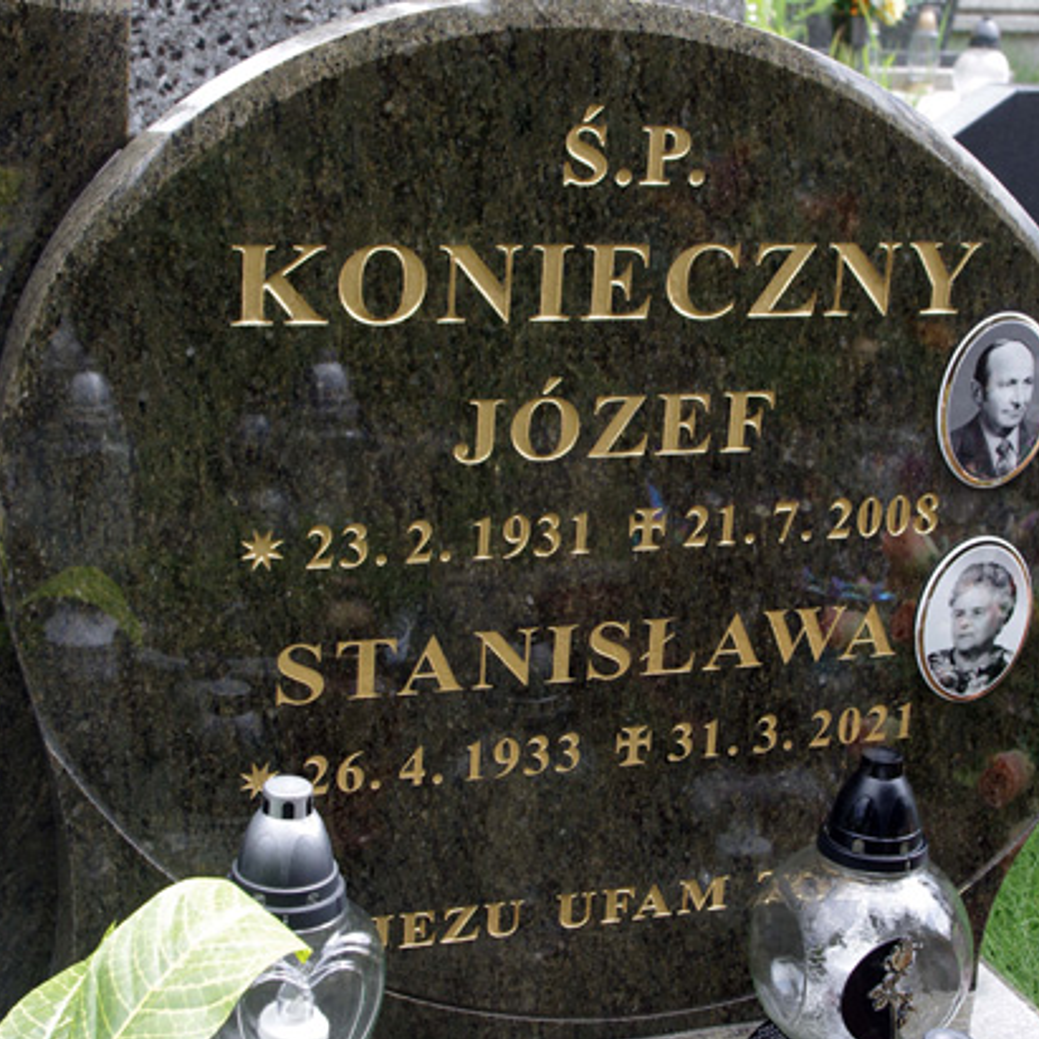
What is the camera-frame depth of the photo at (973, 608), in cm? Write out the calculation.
Opposite edges: (973, 538), (973, 700)
Real size across the view ≈ 11.9 cm
Apparent size = 700 - 538 = 162 px
Focal length ≈ 2200 px
Depth = focal length * real size / apparent size = 2200 * 11.9 / 162 = 161.6 cm
